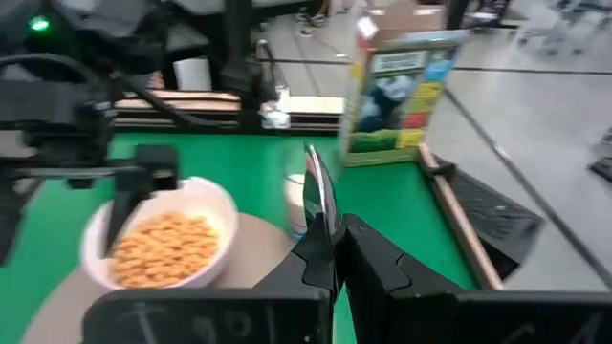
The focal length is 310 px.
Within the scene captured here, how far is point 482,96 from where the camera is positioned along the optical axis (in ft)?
9.307

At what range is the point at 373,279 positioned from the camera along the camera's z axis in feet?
0.219

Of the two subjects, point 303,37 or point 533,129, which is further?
point 303,37

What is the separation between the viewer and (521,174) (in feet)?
6.785

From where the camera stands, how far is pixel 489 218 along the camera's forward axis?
3.153ft

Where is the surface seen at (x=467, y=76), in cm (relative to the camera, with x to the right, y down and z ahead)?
(156.4, -98.4, 308.8)

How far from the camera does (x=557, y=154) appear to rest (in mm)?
2272

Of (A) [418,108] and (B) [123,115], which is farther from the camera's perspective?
(B) [123,115]

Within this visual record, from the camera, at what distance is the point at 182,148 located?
0.651 metres

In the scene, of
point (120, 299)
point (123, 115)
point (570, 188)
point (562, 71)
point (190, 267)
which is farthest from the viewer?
point (562, 71)

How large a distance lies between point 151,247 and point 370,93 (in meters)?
0.409

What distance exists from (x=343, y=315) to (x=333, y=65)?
3.164 metres

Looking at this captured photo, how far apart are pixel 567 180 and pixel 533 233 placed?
5.112 feet

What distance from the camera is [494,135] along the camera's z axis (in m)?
2.386

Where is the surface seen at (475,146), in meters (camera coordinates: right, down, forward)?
(1.207, -0.210, 2.261)

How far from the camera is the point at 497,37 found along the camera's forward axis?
157.73 inches

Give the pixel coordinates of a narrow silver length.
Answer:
(316, 204)

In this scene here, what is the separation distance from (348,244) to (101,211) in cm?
42.9
